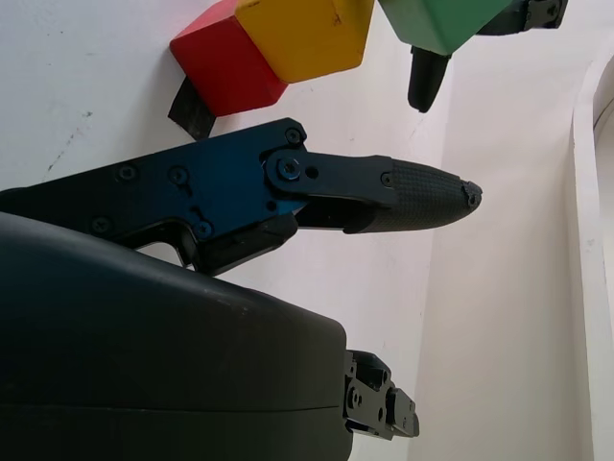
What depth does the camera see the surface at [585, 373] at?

~48.1 cm

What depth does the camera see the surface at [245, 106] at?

~20.4 cm

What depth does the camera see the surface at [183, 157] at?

~8.3 cm

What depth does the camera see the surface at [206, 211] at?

~8.2 cm

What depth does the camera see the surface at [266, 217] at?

~8.7 cm

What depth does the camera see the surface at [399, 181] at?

~10.0 cm

